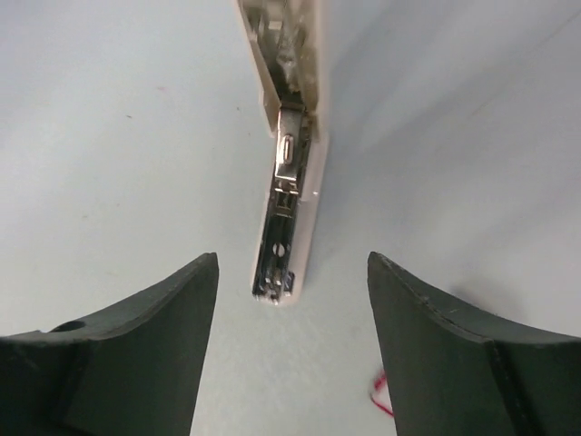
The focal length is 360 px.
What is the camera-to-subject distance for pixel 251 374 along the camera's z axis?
0.719 feet

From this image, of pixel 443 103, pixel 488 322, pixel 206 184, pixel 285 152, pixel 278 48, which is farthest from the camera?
pixel 206 184

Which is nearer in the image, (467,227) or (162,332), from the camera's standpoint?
(162,332)

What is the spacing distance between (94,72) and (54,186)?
79 mm

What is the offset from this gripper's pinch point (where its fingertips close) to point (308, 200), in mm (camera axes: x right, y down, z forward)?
(9, -28, 55)

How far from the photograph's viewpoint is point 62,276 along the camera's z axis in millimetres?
237

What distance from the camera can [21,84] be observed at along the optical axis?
231mm

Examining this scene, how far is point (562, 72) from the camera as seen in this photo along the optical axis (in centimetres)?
17.7

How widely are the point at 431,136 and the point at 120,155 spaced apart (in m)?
0.19

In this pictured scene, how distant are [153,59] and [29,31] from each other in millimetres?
90

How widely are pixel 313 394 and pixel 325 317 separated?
0.161ft

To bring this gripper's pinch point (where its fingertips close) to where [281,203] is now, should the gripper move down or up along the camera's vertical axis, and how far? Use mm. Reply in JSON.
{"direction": "up", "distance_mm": 25}

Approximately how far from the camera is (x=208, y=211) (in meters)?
0.21

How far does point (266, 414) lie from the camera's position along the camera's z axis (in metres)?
0.22

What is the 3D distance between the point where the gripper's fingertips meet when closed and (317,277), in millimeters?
62

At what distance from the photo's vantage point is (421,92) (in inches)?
7.45

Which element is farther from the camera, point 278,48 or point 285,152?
point 285,152

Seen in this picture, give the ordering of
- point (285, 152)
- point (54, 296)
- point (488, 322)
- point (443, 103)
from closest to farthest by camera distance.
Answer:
point (488, 322)
point (285, 152)
point (443, 103)
point (54, 296)

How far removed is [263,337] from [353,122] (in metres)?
0.14

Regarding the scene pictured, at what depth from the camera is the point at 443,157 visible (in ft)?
0.62

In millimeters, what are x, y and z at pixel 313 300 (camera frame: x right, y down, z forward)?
(11, 47, 209)

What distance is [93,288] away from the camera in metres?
0.23

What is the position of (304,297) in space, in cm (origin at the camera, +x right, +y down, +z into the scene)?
(0.6, 4.6, 21.0)

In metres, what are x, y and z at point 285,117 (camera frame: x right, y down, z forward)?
(-0.004, -0.045, 0.156)

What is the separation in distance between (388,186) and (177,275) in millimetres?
127

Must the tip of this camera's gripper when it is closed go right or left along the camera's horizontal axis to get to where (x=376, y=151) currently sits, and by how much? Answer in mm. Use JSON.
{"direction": "right", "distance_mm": 46}

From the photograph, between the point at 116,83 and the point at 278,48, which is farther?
the point at 116,83
